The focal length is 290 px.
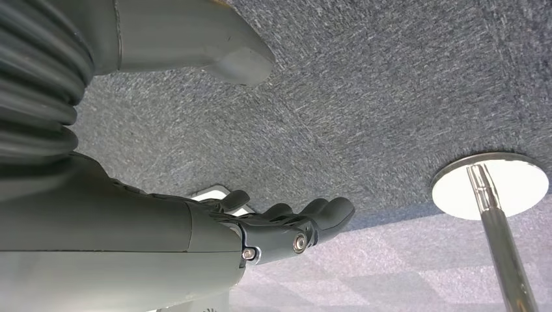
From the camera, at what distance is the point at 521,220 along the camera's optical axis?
100.5 centimetres

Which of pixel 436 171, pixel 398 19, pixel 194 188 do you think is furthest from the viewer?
pixel 194 188

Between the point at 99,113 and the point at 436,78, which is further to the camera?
the point at 99,113

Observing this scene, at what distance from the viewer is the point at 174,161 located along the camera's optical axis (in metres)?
1.327

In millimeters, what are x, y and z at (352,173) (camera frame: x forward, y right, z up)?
(1073, 284, -70)

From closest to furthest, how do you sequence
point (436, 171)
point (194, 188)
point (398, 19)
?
point (398, 19) < point (436, 171) < point (194, 188)

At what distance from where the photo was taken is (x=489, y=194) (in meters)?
0.849

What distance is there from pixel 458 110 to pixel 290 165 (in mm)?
581

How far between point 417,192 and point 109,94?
1215 mm

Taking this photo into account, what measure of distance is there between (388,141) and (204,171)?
80.0 centimetres

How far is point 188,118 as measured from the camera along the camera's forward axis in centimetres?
109.0

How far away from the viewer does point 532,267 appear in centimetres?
120.8

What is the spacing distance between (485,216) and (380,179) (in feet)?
1.090

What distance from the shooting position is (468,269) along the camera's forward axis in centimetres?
135.8

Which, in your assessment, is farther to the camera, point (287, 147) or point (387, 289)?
point (387, 289)

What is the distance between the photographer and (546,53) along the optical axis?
615 millimetres

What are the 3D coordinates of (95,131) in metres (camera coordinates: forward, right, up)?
(1.335, -0.832, 0.108)

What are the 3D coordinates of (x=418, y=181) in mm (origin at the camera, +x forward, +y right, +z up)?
(1010, 500, -94)

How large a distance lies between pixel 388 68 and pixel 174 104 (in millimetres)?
725

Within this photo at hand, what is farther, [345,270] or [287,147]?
[345,270]

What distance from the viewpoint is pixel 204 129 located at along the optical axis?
43.57 inches

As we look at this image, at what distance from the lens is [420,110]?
0.803m

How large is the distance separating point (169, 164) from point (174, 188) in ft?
0.706
